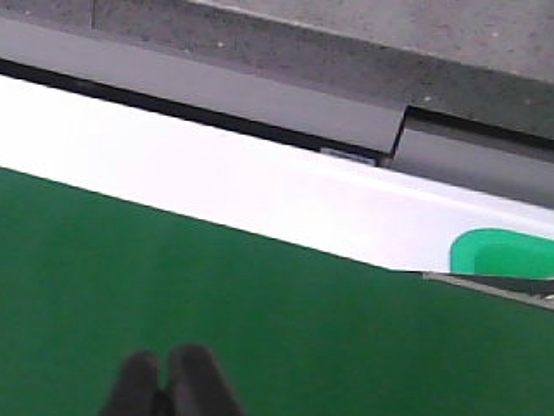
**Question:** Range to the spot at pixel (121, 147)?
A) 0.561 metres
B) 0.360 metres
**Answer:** A)

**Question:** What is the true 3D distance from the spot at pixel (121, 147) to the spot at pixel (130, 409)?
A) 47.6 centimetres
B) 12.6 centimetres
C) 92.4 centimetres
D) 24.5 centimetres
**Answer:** A)

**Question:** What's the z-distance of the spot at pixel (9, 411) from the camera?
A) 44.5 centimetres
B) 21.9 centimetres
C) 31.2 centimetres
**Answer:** C)

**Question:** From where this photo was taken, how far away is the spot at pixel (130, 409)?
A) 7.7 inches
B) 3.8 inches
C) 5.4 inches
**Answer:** B)

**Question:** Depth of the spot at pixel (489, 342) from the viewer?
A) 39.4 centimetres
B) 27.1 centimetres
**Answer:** A)

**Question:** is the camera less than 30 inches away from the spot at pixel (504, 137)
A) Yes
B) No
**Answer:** A)

